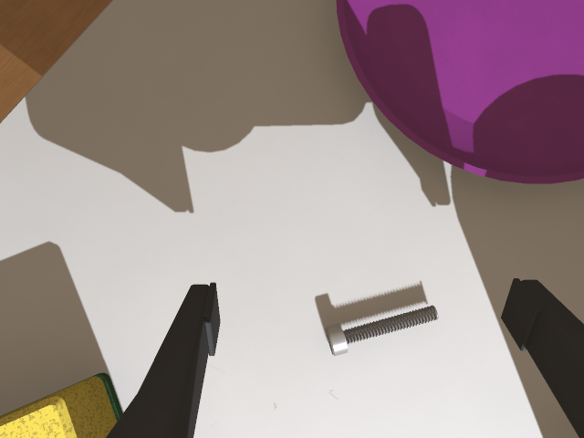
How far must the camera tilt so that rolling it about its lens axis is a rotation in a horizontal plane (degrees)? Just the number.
9
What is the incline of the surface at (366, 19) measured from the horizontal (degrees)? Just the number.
20
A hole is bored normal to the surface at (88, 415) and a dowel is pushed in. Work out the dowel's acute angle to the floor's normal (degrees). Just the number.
90
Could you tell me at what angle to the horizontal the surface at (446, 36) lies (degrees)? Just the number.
0
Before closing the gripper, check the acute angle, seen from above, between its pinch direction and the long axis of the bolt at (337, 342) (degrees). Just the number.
14
